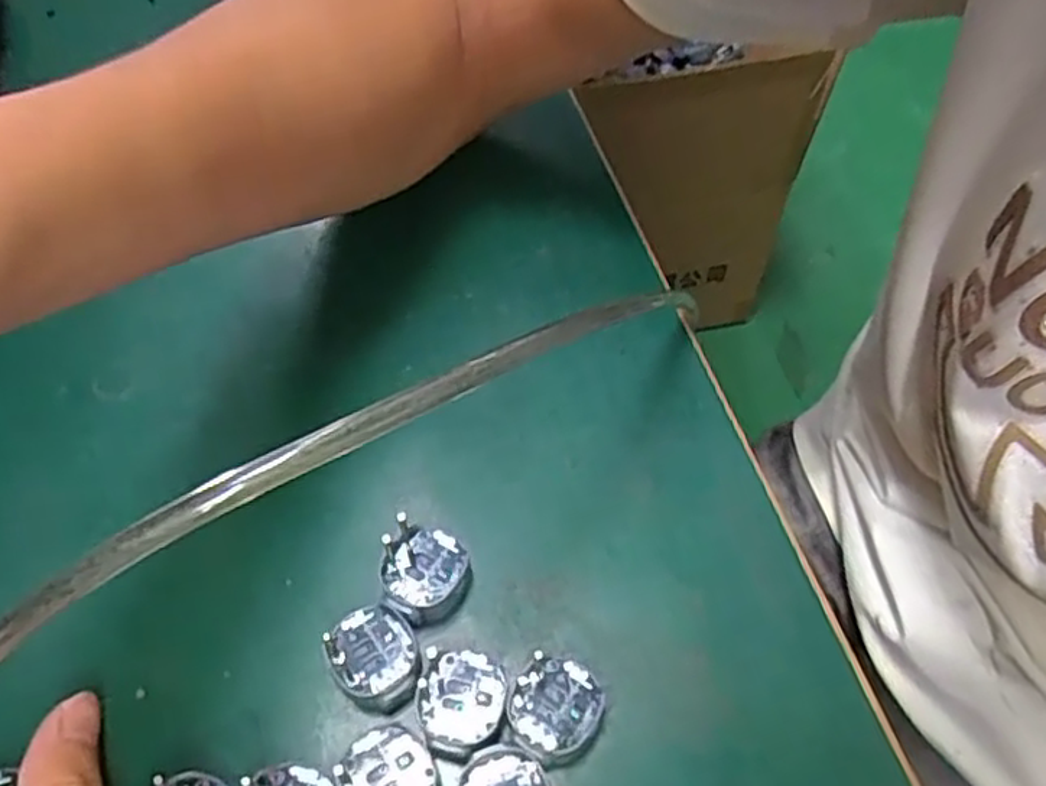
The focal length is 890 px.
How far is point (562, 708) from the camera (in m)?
0.24
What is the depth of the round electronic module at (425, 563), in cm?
27.0
